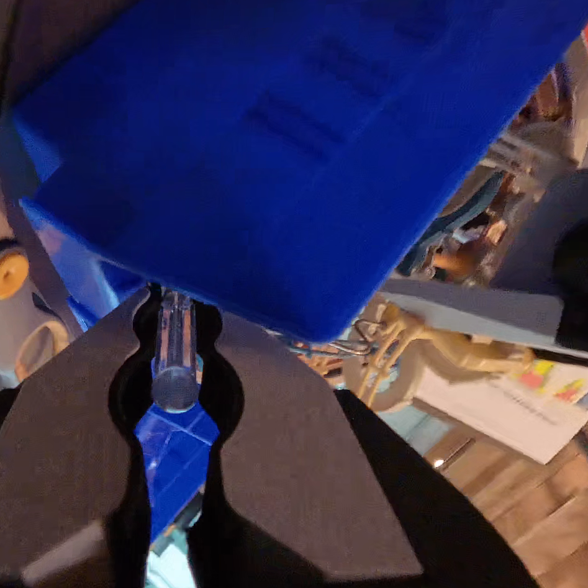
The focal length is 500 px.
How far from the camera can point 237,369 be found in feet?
0.322

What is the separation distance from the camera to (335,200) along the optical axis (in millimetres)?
124

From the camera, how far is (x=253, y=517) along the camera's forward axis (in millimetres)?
68

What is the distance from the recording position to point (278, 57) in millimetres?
142

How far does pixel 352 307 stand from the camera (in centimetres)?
11.2

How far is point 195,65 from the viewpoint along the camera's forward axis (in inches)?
5.44

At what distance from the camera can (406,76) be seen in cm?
14.4
